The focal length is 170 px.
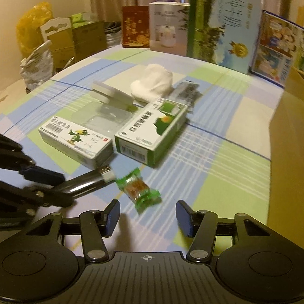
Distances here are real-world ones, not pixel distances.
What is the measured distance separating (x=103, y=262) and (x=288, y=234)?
149mm

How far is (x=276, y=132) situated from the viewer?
0.225 metres

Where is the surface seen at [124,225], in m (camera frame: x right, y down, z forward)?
(-0.027, 0.073, 0.165)

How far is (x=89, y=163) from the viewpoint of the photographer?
202 mm

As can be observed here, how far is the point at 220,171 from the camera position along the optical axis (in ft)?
0.697

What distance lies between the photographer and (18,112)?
31.4cm

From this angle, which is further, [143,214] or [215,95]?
[215,95]

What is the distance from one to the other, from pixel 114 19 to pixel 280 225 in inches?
77.25

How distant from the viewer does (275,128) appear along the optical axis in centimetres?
23.4

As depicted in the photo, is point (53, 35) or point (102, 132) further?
point (53, 35)

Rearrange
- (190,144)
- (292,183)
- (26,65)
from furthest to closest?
(26,65) → (190,144) → (292,183)

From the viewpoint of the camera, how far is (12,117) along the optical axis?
0.991ft

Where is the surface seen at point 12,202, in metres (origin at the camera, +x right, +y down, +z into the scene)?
(-0.103, 0.036, 0.096)

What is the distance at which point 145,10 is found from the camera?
0.447m

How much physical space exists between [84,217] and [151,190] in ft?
0.344

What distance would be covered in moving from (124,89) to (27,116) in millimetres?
217

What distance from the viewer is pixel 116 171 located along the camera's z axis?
0.694 ft

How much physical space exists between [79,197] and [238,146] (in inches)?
9.01

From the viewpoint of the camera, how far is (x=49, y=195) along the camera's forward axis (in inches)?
5.59

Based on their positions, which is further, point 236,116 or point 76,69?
point 76,69

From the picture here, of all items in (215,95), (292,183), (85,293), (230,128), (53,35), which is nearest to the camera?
(85,293)

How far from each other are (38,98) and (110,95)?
23.9 centimetres

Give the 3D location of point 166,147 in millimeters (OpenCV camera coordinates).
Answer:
(19, -5, 234)
